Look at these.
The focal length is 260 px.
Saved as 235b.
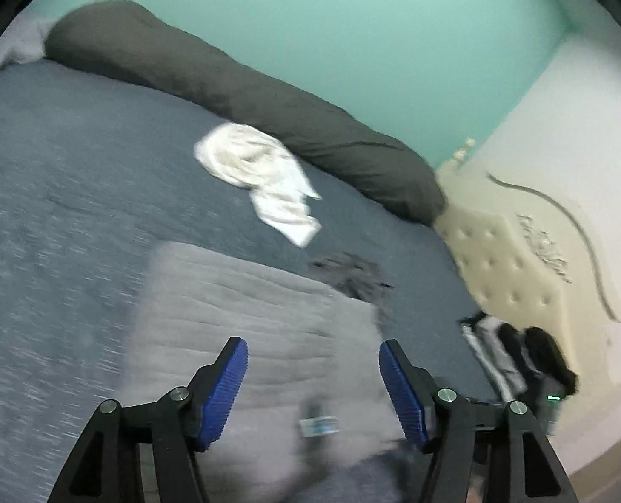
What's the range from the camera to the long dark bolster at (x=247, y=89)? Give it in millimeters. 508
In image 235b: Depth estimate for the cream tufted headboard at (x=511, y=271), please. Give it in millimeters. 682
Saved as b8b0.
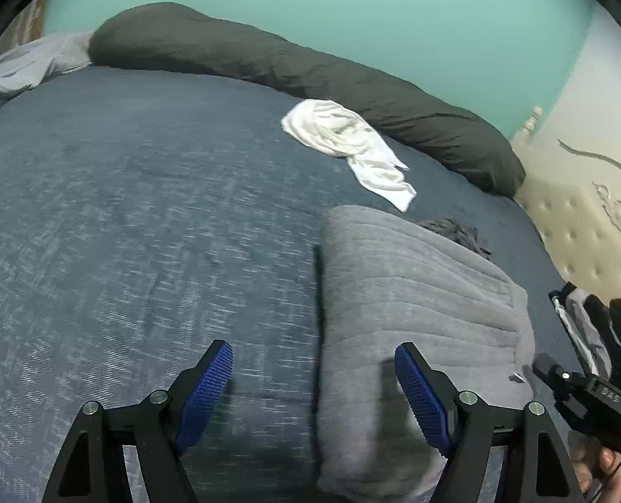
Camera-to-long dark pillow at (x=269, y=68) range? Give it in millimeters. 617
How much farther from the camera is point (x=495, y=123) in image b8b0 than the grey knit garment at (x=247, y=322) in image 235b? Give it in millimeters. 741
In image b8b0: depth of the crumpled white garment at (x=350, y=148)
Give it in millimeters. 489
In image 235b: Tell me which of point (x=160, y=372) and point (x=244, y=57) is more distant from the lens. point (x=244, y=57)
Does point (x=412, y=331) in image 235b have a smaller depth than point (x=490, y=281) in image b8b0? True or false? false
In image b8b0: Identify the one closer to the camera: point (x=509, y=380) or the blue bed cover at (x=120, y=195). point (x=509, y=380)
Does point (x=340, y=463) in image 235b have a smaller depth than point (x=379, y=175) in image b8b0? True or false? true
